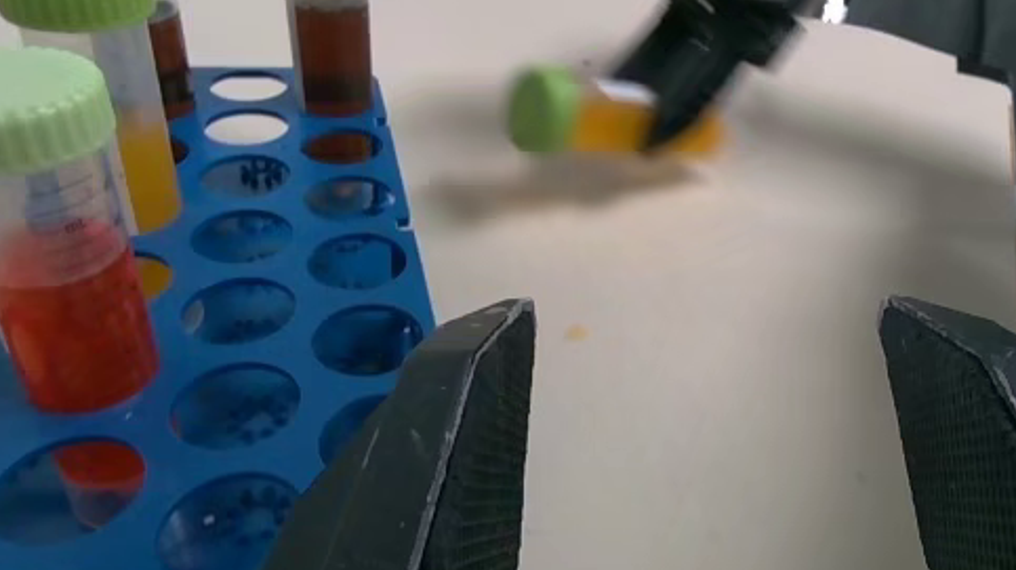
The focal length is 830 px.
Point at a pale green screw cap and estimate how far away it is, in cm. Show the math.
Position in the image: (543, 99)
Edge pixels: (544, 68), (544, 152)
Size in the image = 152 - 68 = 84 px
Physical size: about 3.3 cm
Depth = focal length * physical size / size in the image = 830 * 3.3 / 84 = 32.6 cm
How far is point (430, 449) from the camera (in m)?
0.067
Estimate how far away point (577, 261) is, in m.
0.328
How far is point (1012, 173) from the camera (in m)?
0.461
